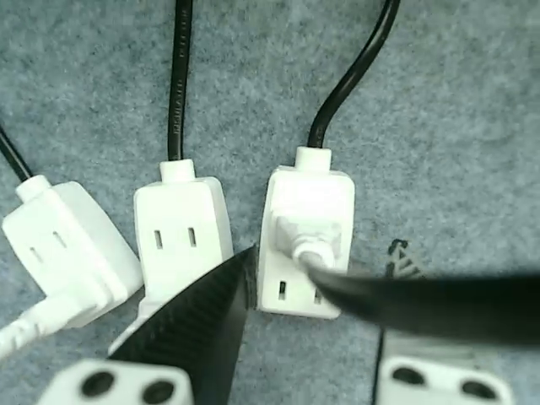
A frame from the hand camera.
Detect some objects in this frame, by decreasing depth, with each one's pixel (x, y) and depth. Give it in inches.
1. black power cord: [183, 18]; 4.8 in
2. black power cord: [382, 28]; 4.7 in
3. white power outlet: [87, 381]; 2.8 in

